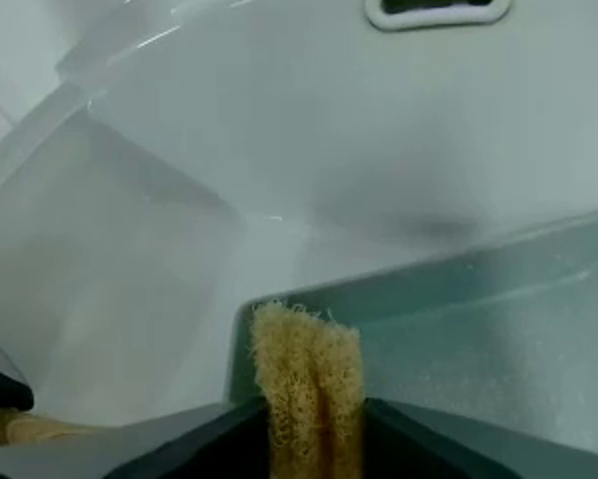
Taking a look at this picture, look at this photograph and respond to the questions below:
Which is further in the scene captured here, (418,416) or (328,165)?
(328,165)

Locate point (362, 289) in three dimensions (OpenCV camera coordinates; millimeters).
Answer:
(27, 21, 126)

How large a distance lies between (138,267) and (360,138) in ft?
0.70

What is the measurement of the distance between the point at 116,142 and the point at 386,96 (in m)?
0.23

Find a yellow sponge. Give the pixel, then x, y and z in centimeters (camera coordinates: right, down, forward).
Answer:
(308, 356), at (0.3, 4.3, 10.4)

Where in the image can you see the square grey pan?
[593,344]

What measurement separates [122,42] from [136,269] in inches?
9.01

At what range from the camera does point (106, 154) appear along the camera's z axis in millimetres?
243

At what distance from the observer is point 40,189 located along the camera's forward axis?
216mm

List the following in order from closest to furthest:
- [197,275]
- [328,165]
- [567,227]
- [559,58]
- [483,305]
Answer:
[559,58] < [567,227] < [483,305] < [328,165] < [197,275]

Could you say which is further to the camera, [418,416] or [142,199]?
[142,199]

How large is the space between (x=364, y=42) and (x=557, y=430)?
0.18 m

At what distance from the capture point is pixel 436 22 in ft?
0.30

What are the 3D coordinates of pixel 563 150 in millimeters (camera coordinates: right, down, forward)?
(107, -38, 95)

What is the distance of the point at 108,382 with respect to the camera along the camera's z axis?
0.644ft

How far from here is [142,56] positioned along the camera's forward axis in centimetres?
17.0

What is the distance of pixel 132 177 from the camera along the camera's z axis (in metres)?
0.26

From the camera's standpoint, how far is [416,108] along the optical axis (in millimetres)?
119

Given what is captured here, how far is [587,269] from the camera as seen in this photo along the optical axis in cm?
10.5
